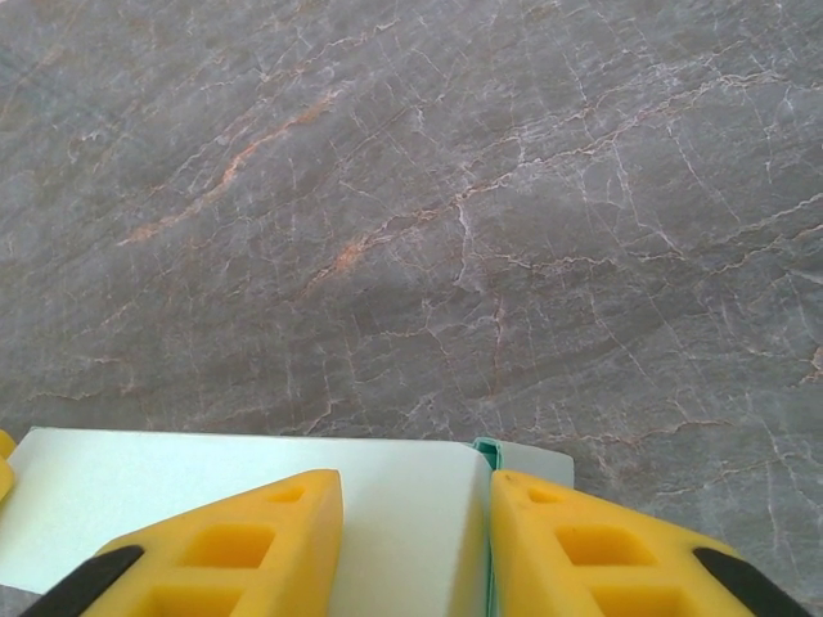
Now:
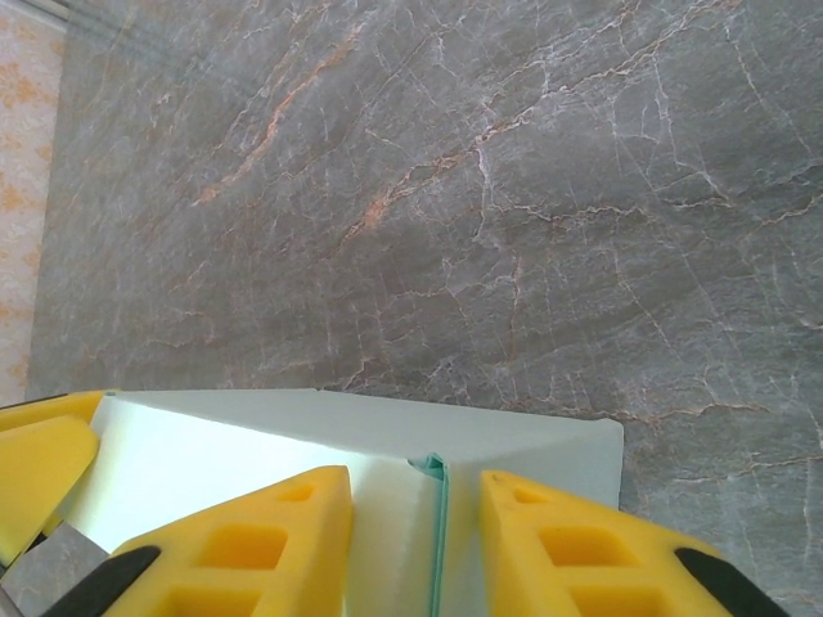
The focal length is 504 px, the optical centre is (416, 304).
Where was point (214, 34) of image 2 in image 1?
[163, 81]
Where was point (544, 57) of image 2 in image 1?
[519, 134]
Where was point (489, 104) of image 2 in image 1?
[468, 168]
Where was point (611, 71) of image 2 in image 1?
[579, 150]
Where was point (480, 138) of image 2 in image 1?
[460, 195]
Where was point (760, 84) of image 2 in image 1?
[698, 170]
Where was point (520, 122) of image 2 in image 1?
[498, 185]
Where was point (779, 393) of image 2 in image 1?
[738, 409]
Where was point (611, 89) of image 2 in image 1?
[580, 164]
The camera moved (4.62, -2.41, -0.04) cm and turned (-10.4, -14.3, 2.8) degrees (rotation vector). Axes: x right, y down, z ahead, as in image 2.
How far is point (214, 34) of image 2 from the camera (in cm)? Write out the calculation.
Match in image 1: (163, 81)
Lens distortion: small
Without the rotation = (163, 81) rotated by (10.4, 14.3, -2.8) degrees = (277, -1)
Parallax in x = 277 − 214 = 63 px
Pixels from centre = 277 − 416 = -139 px
Depth = (focal length × move right − pixels from centre × move ahead) / parallax = (504 × 4.62 − (-139) × (-0.04)) / 63 = (2328.48 − 5.56) / 63 = 2322.92 / 63 = 36.9 cm
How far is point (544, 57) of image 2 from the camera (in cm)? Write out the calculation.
Match in image 1: (519, 134)
Lens distortion: small
Without the rotation = (519, 134) rotated by (10.4, 14.3, -2.8) degrees = (664, -7)
Parallax in x = 664 − 544 = 120 px
Pixels from centre = 664 − 416 = 248 px
Depth = (focal length × move right − pixels from centre × move ahead) / parallax = (504 × 4.62 − 248 × (-0.04)) / 120 = (2328.48 − (-9.92)) / 120 = 2338.4 / 120 = 19.5 cm
